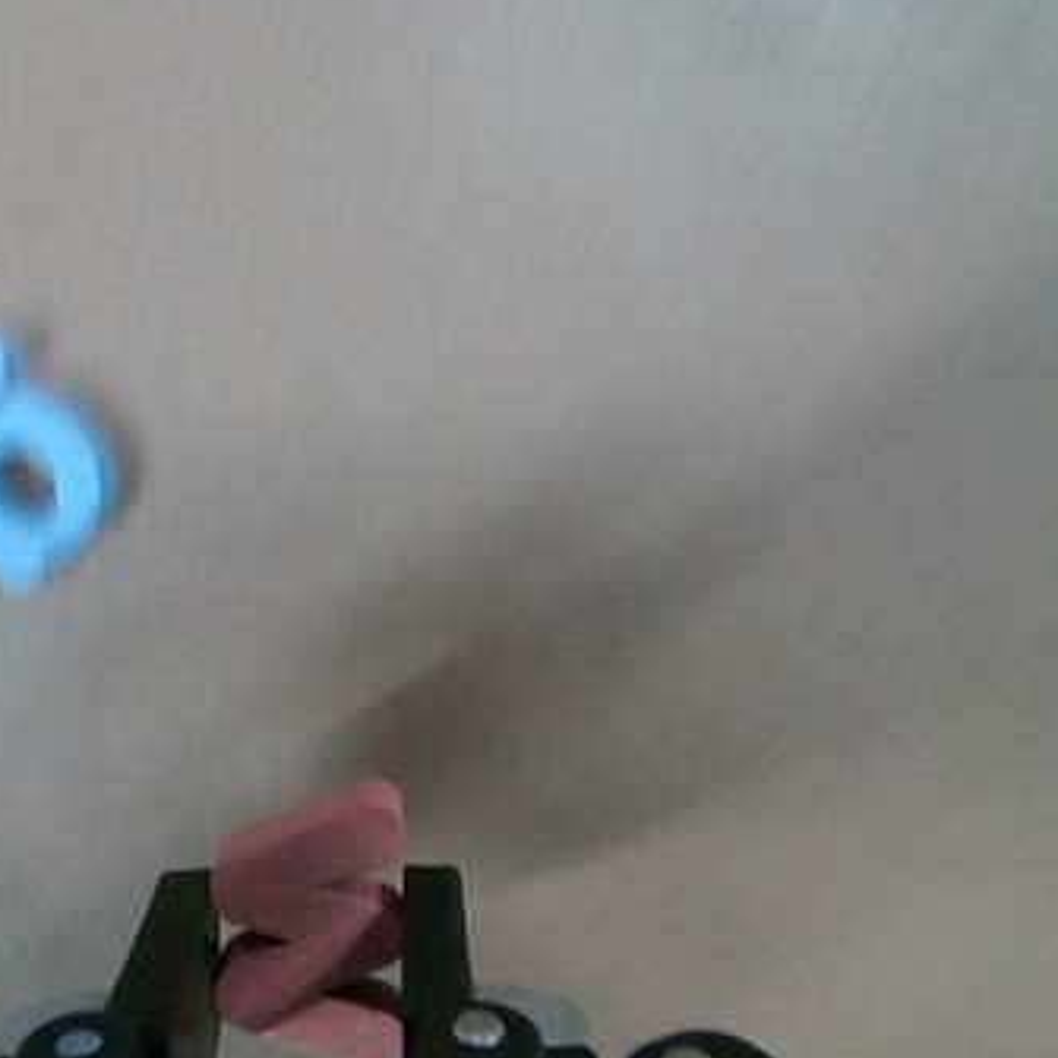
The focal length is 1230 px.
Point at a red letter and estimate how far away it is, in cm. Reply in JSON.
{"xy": [314, 860], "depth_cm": 14.2}
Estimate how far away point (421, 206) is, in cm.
17.0
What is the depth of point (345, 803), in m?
0.146
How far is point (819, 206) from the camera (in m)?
0.165
